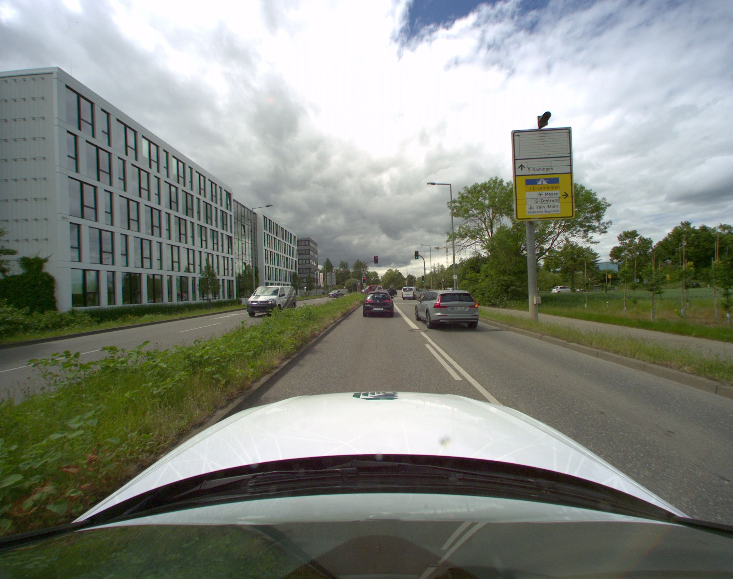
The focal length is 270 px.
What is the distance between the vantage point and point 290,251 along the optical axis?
249 ft

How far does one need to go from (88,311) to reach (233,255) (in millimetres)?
24922

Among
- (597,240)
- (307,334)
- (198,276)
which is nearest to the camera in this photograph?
(307,334)

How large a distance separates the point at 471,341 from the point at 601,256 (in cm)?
4605

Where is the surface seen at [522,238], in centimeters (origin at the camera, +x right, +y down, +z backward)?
(1521, -490, -2770)

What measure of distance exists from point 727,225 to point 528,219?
68072 millimetres

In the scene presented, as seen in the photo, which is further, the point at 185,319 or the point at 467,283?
the point at 467,283

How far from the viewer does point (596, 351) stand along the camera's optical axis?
588 centimetres

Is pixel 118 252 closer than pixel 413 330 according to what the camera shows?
No

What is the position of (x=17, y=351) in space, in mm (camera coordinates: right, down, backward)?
(-10384, 1845, -8047)

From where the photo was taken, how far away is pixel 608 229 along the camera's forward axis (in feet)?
84.8

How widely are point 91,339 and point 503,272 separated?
2912 centimetres

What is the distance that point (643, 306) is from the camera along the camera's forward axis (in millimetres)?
19463

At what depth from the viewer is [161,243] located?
3002cm

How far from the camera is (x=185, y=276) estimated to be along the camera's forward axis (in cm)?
3358

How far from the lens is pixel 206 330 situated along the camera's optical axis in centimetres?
1154

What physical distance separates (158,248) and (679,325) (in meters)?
41.1

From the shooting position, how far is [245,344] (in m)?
5.09

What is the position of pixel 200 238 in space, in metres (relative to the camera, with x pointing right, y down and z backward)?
(-23.01, -6.54, -36.97)

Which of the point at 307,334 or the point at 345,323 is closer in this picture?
the point at 307,334

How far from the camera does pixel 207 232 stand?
38365 mm

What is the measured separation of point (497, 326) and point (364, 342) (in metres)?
5.82

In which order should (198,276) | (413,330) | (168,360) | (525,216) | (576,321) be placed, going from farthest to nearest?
1. (198,276)
2. (576,321)
3. (525,216)
4. (413,330)
5. (168,360)
